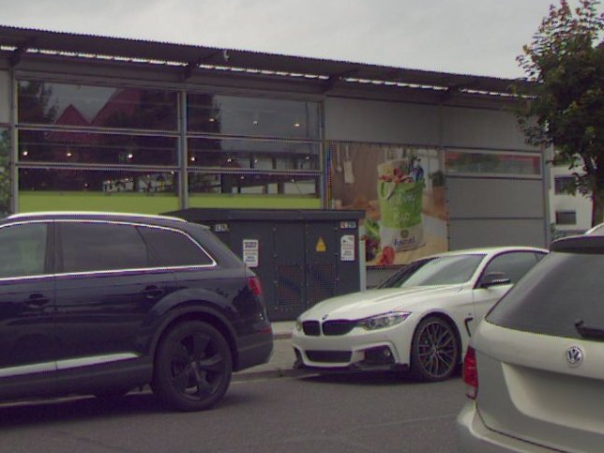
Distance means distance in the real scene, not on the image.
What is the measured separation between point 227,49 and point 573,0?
318 inches

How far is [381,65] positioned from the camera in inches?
831

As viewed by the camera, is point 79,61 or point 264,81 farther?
point 264,81

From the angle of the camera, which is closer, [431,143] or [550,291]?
[550,291]

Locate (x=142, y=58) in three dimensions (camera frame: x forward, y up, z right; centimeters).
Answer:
(1812, 323, -320)

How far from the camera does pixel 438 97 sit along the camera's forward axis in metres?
23.8

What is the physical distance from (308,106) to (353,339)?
12.2m

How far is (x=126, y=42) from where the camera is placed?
17.4 meters

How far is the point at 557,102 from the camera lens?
20577 mm

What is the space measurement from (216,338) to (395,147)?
49.2 ft

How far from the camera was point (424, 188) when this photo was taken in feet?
76.5

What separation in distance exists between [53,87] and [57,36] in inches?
103

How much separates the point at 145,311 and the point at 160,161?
11071 mm

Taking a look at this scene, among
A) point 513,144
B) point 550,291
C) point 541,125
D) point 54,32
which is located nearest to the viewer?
point 550,291

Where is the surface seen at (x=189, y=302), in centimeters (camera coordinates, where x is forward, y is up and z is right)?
(808, -64, -99)

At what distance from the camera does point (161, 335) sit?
7861 millimetres

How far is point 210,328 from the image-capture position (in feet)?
26.8

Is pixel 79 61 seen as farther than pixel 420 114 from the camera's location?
No

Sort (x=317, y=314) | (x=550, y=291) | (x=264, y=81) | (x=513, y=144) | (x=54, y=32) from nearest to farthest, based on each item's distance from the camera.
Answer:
(x=550, y=291) → (x=317, y=314) → (x=54, y=32) → (x=264, y=81) → (x=513, y=144)

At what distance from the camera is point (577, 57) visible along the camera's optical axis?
833 inches

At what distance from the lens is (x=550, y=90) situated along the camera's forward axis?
2152 cm

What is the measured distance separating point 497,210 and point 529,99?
3933mm

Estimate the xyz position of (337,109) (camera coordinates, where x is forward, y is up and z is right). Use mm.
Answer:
(21675, 2594, 758)
